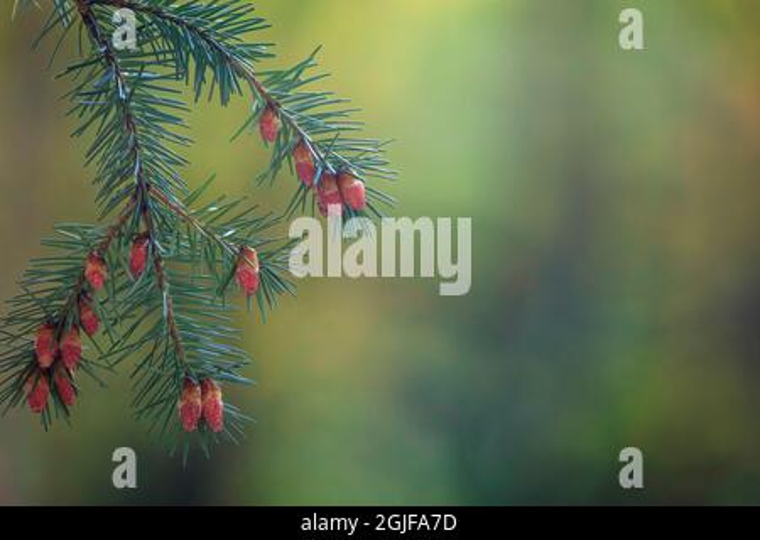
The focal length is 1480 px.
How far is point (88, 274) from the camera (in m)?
0.406
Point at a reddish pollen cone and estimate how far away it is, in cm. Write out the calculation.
Position in the image: (213, 405)
Endpoints: (208, 378), (217, 432)
Size in pixels = sqrt((217 - 208)^2 + (432 - 378)^2) = 55 px
Actual size ≈ 1.5 cm
Distance = focal length * actual size / size in pixels = 1480 * 1.5 / 55 = 40.4 cm
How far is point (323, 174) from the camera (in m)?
0.404
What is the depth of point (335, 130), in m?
0.411
